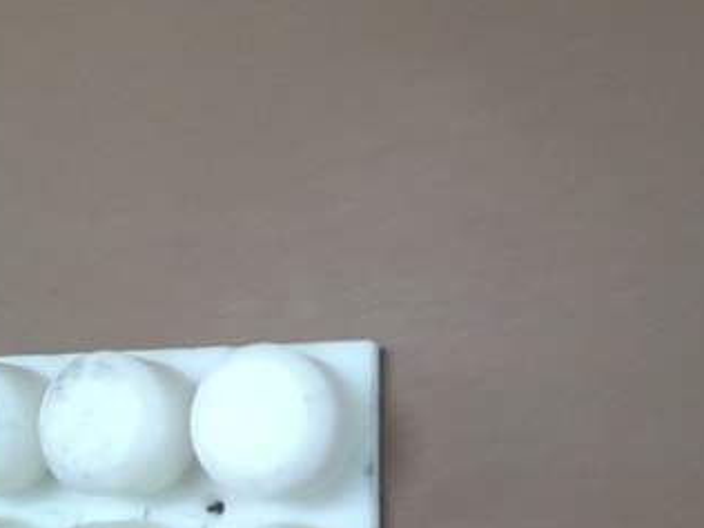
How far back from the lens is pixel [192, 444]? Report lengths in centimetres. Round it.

Roughly 16 centimetres.

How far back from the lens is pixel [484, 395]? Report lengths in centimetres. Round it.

Roughly 16 centimetres.

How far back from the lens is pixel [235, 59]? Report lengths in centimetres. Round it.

Roughly 20 centimetres.

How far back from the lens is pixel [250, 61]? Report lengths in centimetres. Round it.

Roughly 20 centimetres.

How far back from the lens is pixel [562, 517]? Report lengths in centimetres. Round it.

Roughly 15 centimetres.

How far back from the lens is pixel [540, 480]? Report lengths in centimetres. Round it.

Roughly 16 centimetres.

